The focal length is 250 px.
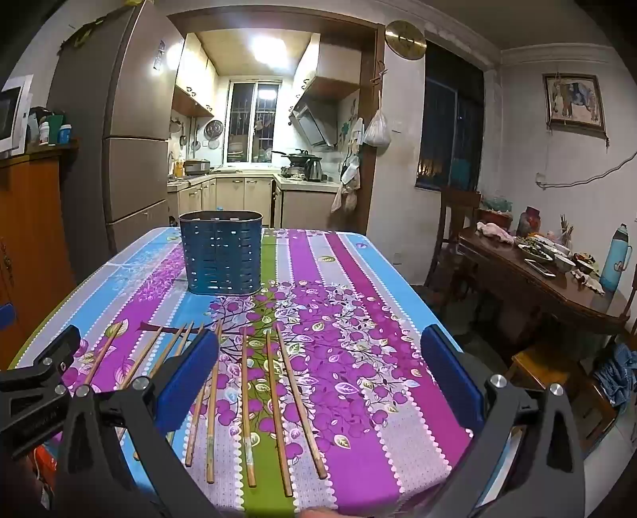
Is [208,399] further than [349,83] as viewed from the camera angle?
No

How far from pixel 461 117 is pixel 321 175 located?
4.721 ft

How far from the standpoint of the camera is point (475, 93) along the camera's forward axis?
151.5 centimetres

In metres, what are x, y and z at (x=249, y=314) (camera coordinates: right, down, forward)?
(-0.117, 0.084, 0.387)

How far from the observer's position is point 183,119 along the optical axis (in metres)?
2.440

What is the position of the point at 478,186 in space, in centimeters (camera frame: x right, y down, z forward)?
(153.1, -74.8, 191.8)

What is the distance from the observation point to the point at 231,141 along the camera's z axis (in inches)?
124.72

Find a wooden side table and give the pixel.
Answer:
(557, 279)

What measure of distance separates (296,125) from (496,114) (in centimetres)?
261.5

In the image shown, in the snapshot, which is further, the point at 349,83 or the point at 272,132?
the point at 272,132

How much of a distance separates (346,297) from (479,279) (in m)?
0.878

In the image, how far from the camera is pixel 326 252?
26.67 inches

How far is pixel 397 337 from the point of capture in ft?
1.201

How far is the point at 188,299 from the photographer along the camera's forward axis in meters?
0.395

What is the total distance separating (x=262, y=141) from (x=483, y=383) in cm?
387.8

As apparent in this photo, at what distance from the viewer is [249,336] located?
1.100 ft

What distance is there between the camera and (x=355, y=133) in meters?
1.533

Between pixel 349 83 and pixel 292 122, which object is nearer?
pixel 349 83
